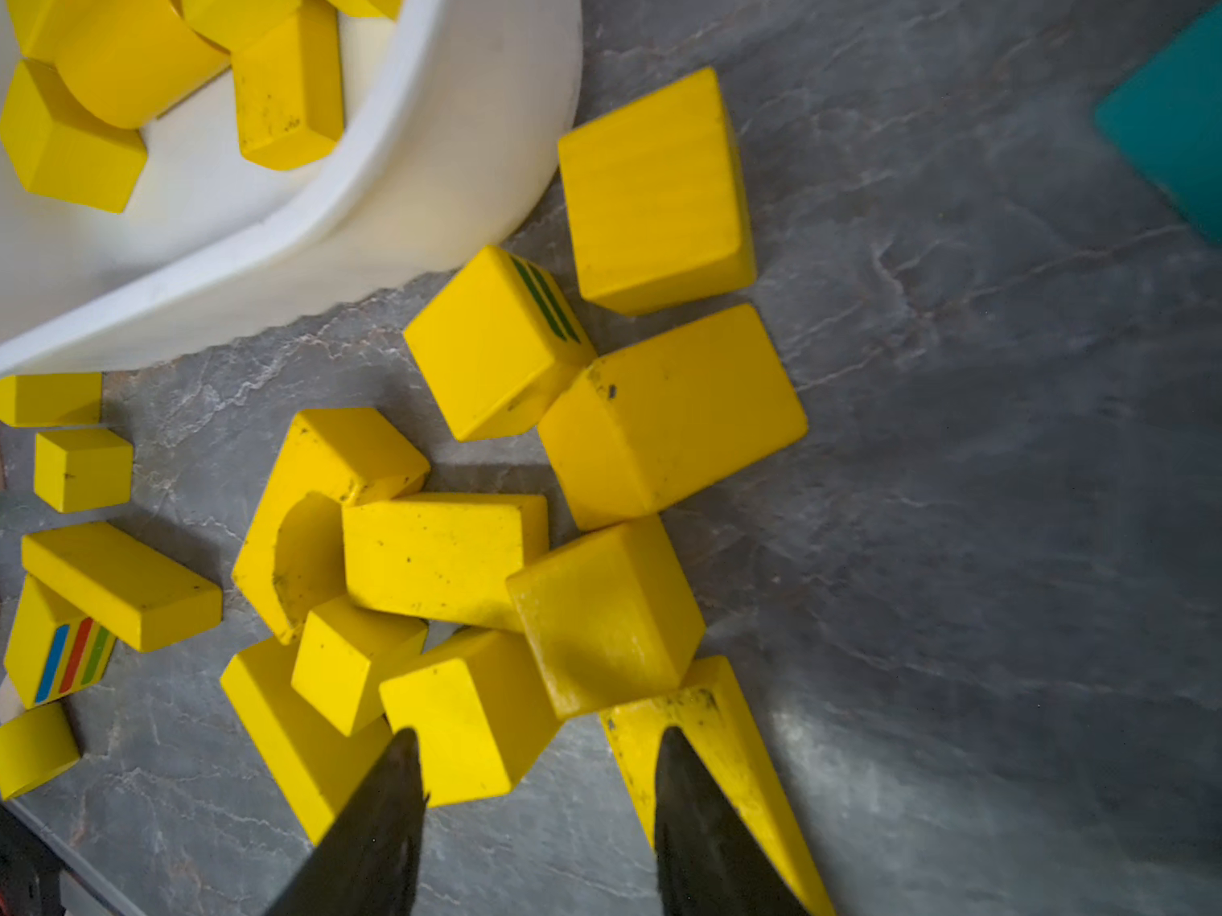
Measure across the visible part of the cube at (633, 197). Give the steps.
Actual size ~ 3.1 cm
Edges: (567, 209), (742, 179)
Size in the image = sqrt((742 - 567)**2 + (209 - 179)**2) = 178 px
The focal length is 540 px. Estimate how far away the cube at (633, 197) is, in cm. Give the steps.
Distance from the camera = focal length * actual size / size in the image = 540 * 3.1 / 178 = 9.4 cm
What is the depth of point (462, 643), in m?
0.137
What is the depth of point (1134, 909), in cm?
9.6
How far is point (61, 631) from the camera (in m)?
0.227
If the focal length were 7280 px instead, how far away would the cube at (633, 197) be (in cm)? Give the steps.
Distance from the camera = focal length * actual size / size in the image = 7280 * 3.1 / 178 = 126.8 cm
